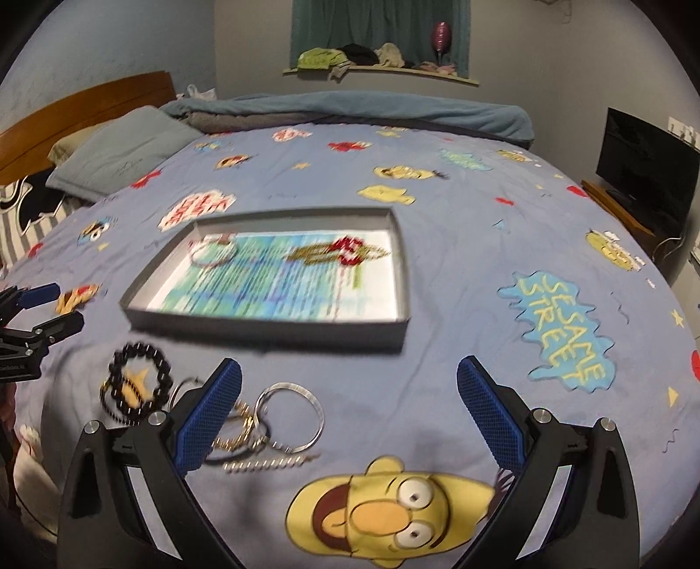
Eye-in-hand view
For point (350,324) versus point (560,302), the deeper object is point (560,302).
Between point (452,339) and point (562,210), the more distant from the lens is point (562,210).
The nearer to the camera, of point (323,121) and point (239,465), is point (239,465).
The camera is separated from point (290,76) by 171.9 centimeters.
